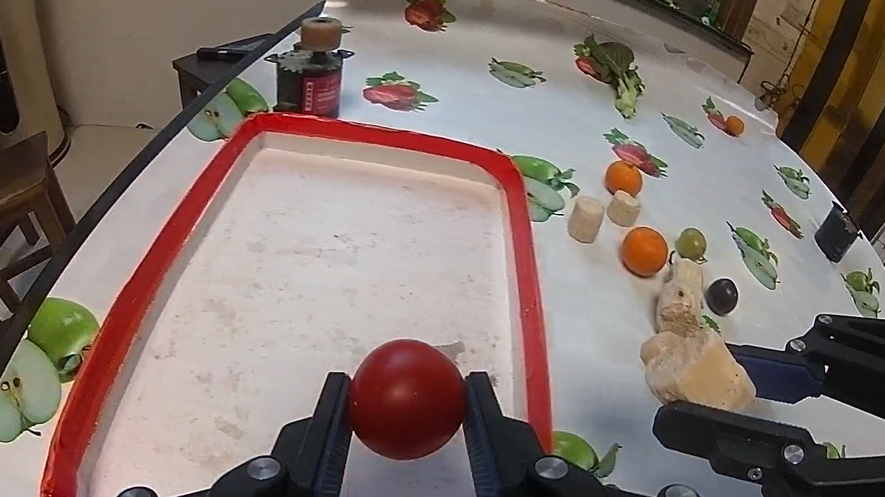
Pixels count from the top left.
Report the point-to-point distance between the red-rimmed tray at (339, 196) and the red tomato at (406, 392).
Answer:
Measured point to point, the red-rimmed tray at (339, 196) and the red tomato at (406, 392) are 0.216 meters apart.
What's the actual width across the red tomato at (406, 392)?
Answer:
The red tomato at (406, 392) has a width of 0.030 meters.
Please tell me the depth of the red tomato at (406, 392) as seen from the camera.
Answer:
From the lens, the red tomato at (406, 392) is about 0.104 meters away.
